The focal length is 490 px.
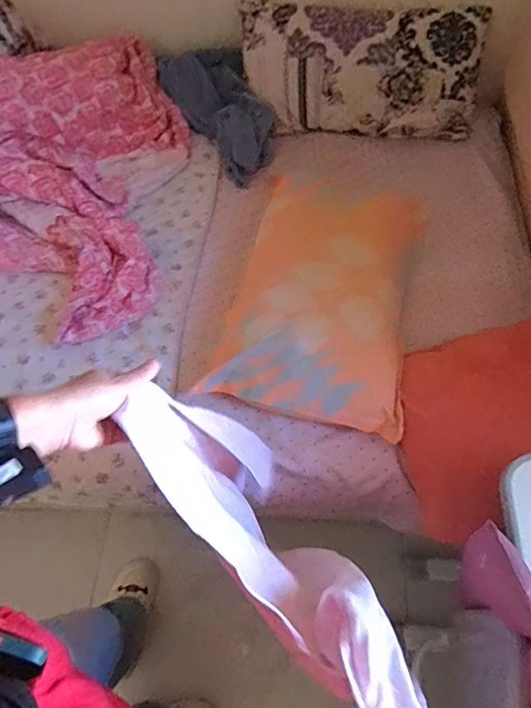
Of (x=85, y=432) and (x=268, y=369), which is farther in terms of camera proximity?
(x=268, y=369)

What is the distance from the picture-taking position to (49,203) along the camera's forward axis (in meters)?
1.118

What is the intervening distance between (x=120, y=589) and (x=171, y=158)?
1077 millimetres

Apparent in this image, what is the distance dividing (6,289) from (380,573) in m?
1.151

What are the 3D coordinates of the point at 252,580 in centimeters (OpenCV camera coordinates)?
(-1.4, 25.3, 54.1)

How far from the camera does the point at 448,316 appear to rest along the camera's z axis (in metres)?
1.058

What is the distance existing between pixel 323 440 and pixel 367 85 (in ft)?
3.043

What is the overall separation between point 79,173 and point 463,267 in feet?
2.962

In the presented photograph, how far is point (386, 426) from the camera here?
901 millimetres

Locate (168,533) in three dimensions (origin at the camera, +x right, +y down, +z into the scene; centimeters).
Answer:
(-26.9, 50.3, 136.6)

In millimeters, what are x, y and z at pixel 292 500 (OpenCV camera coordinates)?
(54, 285, 936)

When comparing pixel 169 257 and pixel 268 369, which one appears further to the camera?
pixel 169 257

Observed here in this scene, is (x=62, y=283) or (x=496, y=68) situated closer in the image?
(x=62, y=283)

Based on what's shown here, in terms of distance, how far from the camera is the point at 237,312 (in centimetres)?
101.1

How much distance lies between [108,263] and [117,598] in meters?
0.774

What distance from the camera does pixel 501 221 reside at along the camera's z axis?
46.48 inches

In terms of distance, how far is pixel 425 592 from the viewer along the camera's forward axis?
1.188 meters

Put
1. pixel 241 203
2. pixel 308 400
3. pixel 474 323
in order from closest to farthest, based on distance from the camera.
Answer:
1. pixel 308 400
2. pixel 474 323
3. pixel 241 203

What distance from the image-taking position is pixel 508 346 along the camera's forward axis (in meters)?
0.898

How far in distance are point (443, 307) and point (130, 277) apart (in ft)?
2.252

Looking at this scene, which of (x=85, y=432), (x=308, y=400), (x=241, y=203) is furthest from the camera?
(x=241, y=203)

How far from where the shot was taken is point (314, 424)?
932mm

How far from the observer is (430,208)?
1186 millimetres
